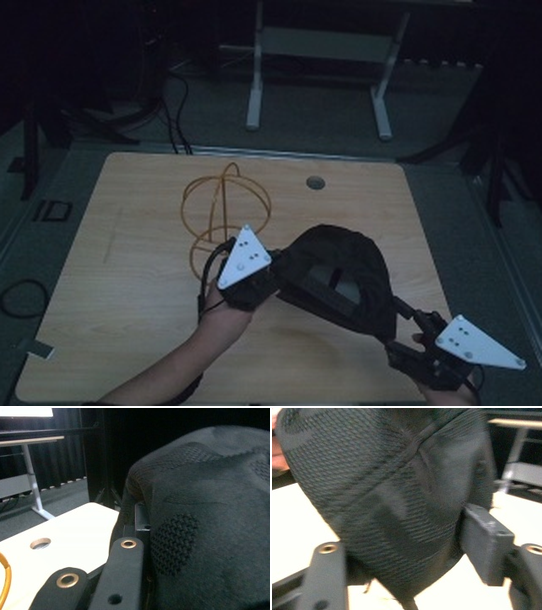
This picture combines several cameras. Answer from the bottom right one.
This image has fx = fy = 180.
> How far is point (507, 470) from where the picture was taken?
[a] 271.9 centimeters
[b] 165.6 centimeters
[b] 165.6 centimeters
> Camera distance of point (275, 549)?
[a] 33.8 centimeters
[b] 22.0 centimeters
[a] 33.8 centimeters
> Is point (301, 512) or point (518, 542) the nearer one?
[a] point (301, 512)
[b] point (518, 542)
[b] point (518, 542)
> How far away does point (275, 548) sit from the point where this was shot?
[a] 34.1 centimeters
[b] 70.6 centimeters
[c] 146.3 centimeters
[a] 34.1 centimeters
> camera to point (498, 593) longer than camera to point (336, 553)?
[a] No
[b] Yes
[b] Yes
